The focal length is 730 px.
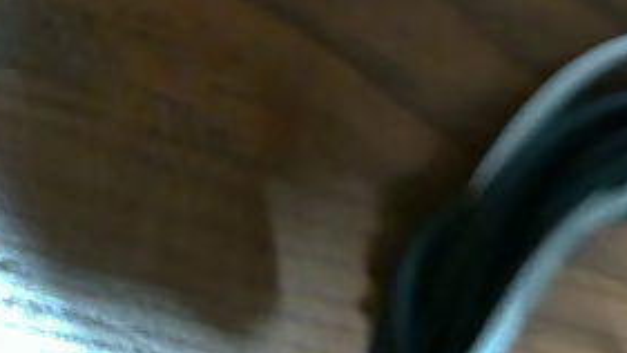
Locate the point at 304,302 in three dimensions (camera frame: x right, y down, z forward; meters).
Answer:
(-0.001, 0.019, 0.112)

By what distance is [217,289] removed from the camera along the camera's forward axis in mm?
108

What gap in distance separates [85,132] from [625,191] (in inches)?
2.95

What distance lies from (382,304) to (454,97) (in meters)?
0.035

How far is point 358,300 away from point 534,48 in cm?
4.7

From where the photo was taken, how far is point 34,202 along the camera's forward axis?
3.89 inches

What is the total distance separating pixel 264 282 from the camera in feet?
0.360

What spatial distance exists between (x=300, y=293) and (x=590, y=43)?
0.193 ft

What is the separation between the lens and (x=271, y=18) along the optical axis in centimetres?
9.7

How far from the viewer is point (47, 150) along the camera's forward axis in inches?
3.81

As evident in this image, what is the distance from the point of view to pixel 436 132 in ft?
0.353

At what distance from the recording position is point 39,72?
9.3 cm

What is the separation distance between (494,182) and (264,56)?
38mm

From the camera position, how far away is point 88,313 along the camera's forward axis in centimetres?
10.5

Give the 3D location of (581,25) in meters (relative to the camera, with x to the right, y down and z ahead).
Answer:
(0.041, -0.023, 0.107)

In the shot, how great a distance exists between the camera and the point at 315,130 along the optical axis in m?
0.103

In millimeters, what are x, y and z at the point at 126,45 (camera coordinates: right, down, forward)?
(-23, -16, 94)
